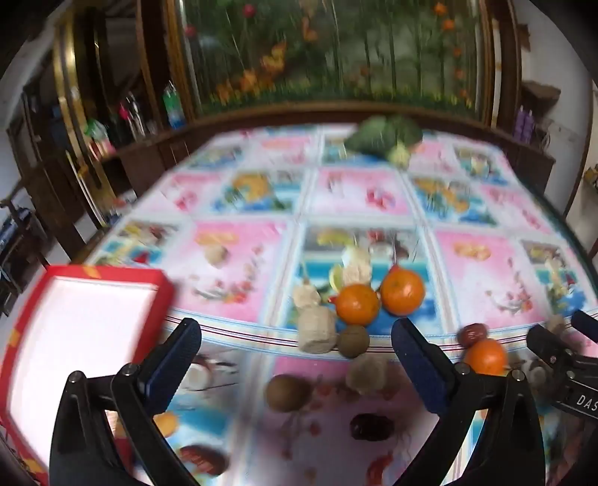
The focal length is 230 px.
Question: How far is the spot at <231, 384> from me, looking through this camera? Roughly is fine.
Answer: It's 13 cm away.

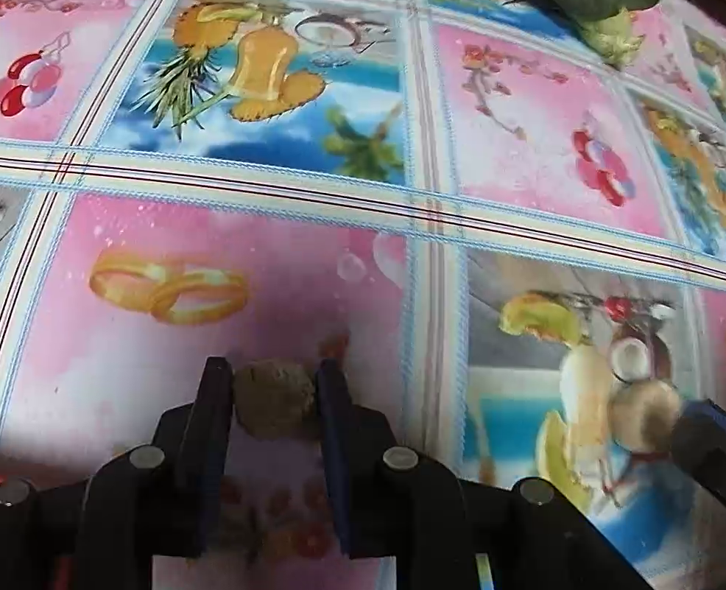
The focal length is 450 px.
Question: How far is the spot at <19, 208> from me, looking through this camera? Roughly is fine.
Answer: It's 13 cm away.

